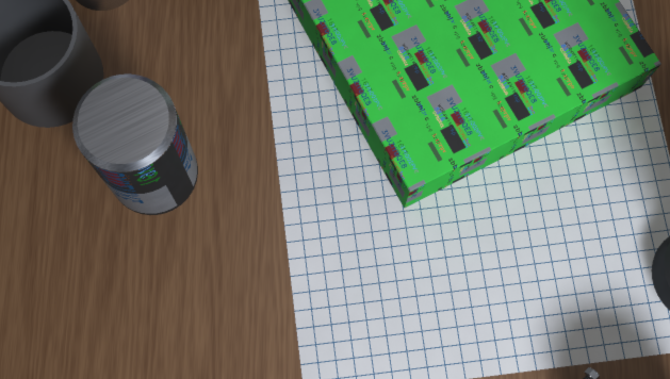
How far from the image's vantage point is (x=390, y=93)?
699 mm

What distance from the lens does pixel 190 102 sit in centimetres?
74.8

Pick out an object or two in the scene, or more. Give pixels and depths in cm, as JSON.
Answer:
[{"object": "can", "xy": [136, 143], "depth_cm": 61.1}]

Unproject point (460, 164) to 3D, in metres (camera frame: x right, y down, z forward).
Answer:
(0.088, -0.018, 0.686)

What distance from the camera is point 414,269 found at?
715 mm

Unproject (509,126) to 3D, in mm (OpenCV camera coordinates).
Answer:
(124, -45, 694)

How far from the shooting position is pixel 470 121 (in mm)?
694

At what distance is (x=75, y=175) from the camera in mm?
731

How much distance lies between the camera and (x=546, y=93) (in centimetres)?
70.1

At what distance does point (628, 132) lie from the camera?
2.446 feet

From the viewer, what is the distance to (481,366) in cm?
69.8
